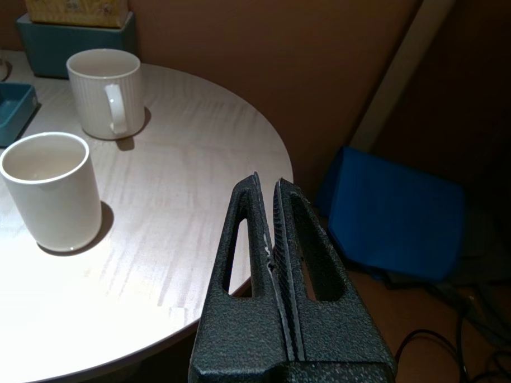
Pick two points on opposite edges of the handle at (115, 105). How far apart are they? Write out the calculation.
Real size ≈ 6.4 cm
Endpoints: (112, 84), (120, 134)
Size in the image = √((120 - 112)² + (134 - 84)²) = 51 px
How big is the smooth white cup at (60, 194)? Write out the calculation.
Real size ≈ 11.5 cm
Endpoints: (33, 135), (83, 245)
Size in the image = √((83 - 33)² + (245 - 135)²) = 121 px
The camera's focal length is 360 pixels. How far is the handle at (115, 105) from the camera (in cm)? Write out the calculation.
Depth = focal length × real size / size in the image = 360 × 6.4 / 51 = 45.2 cm
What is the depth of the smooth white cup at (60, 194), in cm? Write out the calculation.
Depth = focal length × real size / size in the image = 360 × 11.5 / 121 = 34.2 cm
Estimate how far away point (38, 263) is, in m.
0.355
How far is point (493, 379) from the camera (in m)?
0.622
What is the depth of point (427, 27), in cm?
65.7
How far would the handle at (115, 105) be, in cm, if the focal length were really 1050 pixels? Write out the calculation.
Depth = focal length × real size / size in the image = 1050 × 6.4 / 51 = 131.8 cm
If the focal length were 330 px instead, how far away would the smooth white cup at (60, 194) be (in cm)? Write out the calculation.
Depth = focal length × real size / size in the image = 330 × 11.5 / 121 = 31.4 cm
